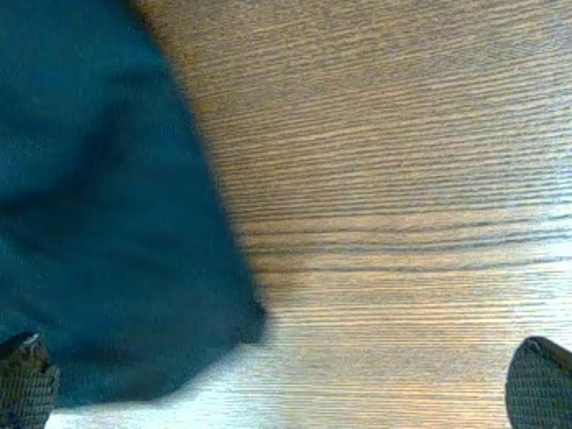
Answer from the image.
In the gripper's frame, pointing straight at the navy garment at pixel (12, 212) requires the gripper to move down.
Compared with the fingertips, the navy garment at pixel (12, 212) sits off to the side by 144 mm left.
